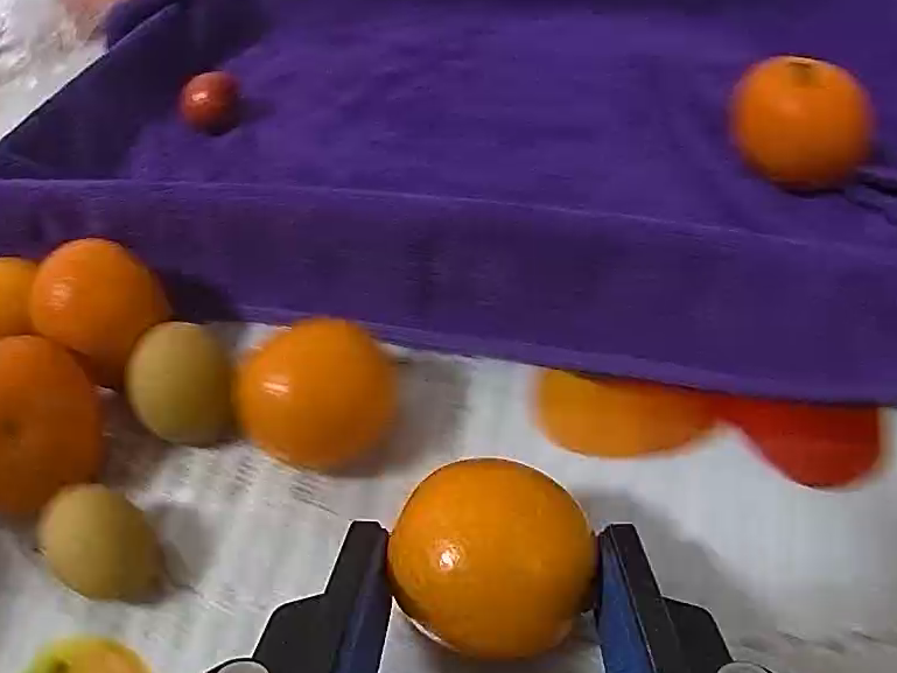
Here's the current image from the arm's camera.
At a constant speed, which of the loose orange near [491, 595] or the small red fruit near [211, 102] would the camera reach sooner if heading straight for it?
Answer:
the loose orange
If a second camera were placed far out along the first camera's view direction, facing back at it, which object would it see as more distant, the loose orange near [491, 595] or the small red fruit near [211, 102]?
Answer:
the loose orange
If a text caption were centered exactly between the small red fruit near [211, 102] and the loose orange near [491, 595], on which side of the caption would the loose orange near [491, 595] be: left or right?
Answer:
right
